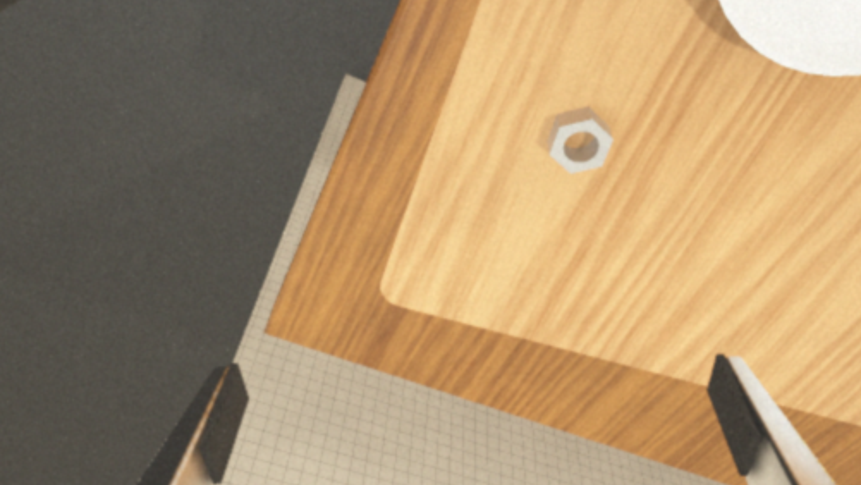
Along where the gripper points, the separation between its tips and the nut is 20.1 cm.
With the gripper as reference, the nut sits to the right.
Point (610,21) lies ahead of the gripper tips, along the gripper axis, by 20.5 cm.
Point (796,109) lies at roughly 31.0 cm from the camera.
